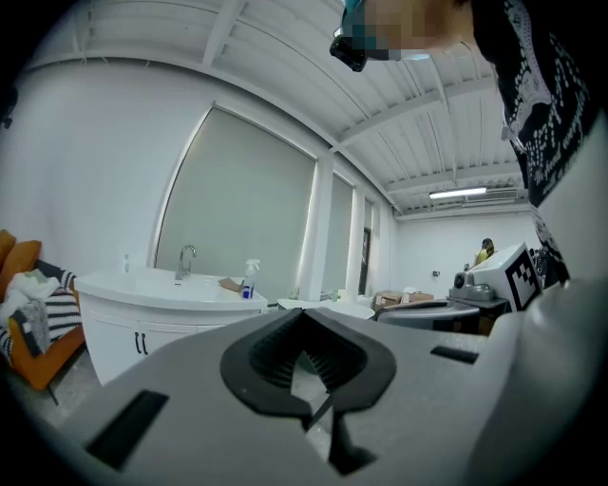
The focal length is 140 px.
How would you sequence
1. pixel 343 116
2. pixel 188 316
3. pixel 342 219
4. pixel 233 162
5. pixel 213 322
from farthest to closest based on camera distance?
1. pixel 342 219
2. pixel 343 116
3. pixel 233 162
4. pixel 213 322
5. pixel 188 316

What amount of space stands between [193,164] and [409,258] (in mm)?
4202

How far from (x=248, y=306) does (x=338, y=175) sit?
2207mm

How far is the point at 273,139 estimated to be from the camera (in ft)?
4.916

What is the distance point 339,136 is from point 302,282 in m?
2.023

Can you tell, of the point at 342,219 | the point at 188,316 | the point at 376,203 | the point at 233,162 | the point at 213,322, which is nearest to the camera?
the point at 188,316

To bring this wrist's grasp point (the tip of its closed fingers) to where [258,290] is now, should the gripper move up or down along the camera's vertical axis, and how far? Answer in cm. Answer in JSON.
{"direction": "down", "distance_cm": 49.8}

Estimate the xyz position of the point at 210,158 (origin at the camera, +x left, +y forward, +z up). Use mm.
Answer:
(864, 1098, 745)

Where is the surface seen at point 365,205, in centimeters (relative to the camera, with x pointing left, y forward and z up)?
(-125.0, 266.2, 65.1)

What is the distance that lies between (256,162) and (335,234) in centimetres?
145.4

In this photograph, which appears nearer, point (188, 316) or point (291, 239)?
point (188, 316)

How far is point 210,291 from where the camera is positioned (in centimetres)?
82.0

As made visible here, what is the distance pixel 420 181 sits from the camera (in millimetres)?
2067

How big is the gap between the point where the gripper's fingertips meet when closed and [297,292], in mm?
1687

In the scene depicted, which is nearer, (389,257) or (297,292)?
(297,292)

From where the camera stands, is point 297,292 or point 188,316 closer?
point 188,316

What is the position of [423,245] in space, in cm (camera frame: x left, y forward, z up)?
(-284.3, 275.9, -17.3)

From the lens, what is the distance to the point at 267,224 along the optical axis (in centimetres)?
146.9

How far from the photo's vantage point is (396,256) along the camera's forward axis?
3.168 meters

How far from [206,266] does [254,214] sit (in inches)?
26.01

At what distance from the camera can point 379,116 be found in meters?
1.220

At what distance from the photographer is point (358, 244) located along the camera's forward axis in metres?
2.277

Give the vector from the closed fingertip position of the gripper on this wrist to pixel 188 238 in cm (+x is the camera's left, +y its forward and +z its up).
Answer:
(96.8, 90.2, 4.8)

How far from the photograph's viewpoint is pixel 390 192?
2.532 meters

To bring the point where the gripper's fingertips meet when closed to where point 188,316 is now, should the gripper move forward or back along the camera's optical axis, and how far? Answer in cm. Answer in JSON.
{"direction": "forward", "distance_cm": 41.6}

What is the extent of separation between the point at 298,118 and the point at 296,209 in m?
1.112

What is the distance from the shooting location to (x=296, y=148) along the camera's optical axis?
170.3cm
